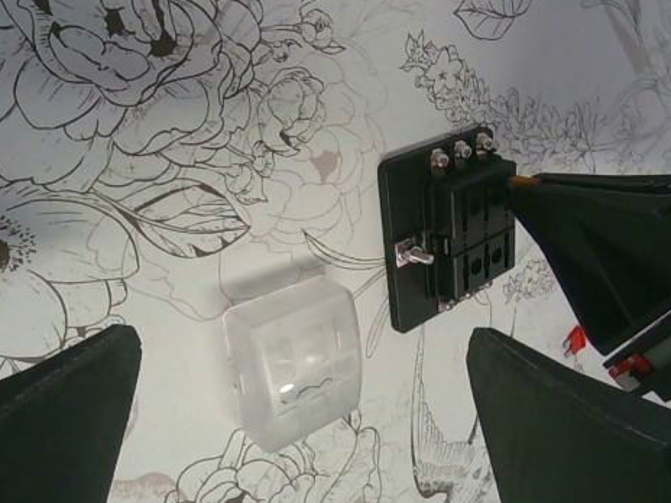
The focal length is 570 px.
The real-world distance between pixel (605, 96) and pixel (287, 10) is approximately 22.3 cm.
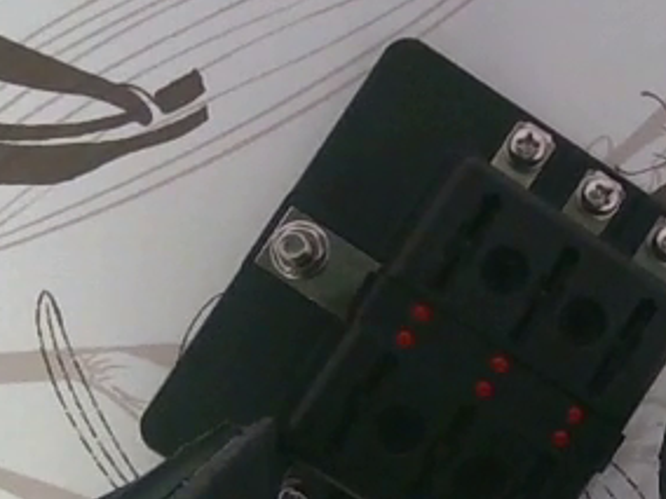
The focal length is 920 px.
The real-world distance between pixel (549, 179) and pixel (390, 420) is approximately 5.0 cm.
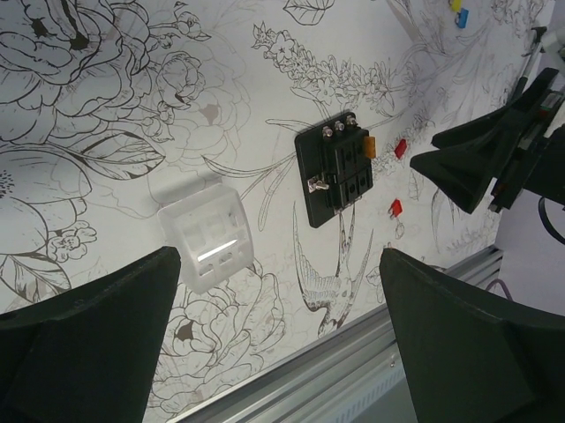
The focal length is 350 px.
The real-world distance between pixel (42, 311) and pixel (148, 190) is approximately 13.4 cm.
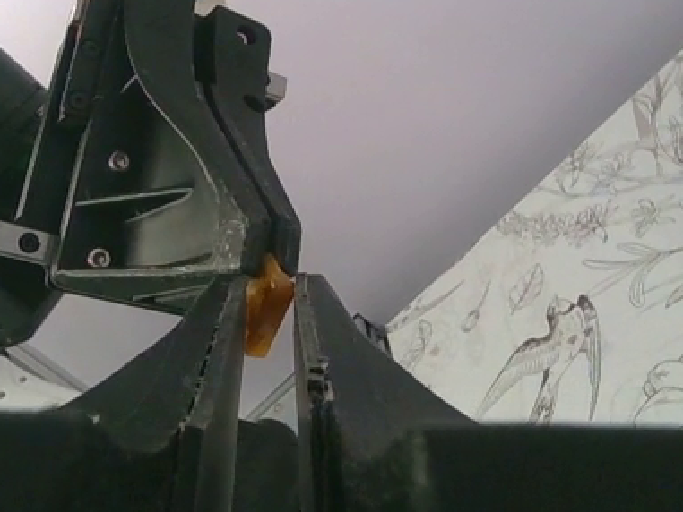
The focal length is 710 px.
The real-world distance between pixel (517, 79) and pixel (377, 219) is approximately 19.4 cm.
